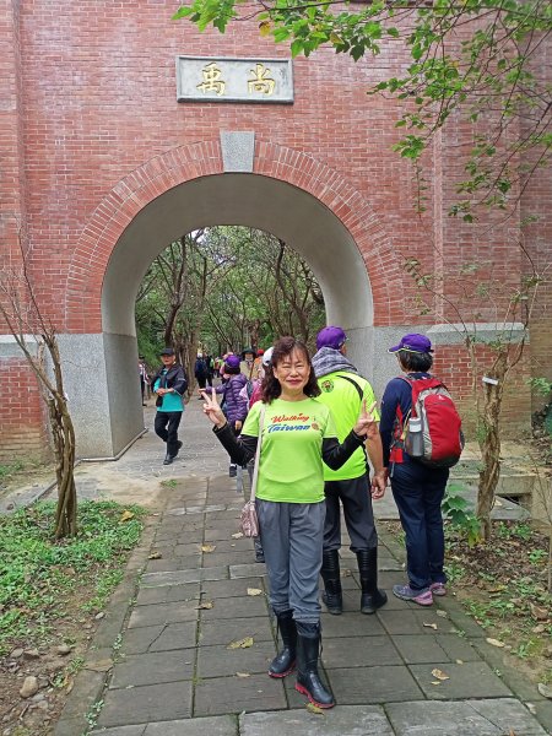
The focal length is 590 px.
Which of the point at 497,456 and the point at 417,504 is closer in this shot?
the point at 417,504

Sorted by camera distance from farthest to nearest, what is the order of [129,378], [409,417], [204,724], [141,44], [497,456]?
[129,378] → [141,44] → [497,456] → [409,417] → [204,724]

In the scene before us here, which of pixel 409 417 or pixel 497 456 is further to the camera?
pixel 497 456

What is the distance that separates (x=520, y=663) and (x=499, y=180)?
4.51m

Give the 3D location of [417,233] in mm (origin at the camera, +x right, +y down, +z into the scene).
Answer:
(2002, -1898, 8281)

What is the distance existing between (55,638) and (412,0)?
551 cm

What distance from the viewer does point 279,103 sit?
7.98m

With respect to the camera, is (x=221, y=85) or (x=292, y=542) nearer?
(x=292, y=542)

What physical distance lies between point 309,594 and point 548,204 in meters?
7.77

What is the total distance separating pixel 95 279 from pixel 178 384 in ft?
5.89

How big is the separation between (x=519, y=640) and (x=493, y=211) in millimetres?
6327

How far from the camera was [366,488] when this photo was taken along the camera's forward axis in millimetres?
3389

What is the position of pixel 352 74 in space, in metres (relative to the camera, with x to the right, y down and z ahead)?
(1.06, -4.06, 8.10)

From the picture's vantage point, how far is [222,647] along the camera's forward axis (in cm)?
310

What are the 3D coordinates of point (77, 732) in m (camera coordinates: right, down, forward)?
(-0.83, 1.52, 2.45)

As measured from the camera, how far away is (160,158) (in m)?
7.86

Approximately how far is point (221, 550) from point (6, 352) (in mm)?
4387

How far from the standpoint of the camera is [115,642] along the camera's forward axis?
321cm

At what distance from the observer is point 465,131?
26.1 feet

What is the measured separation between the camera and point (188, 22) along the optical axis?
25.5 ft

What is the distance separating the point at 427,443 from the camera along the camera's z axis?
3.34 metres

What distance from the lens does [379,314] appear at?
8.23m

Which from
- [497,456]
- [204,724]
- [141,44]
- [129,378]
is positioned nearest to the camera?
[204,724]
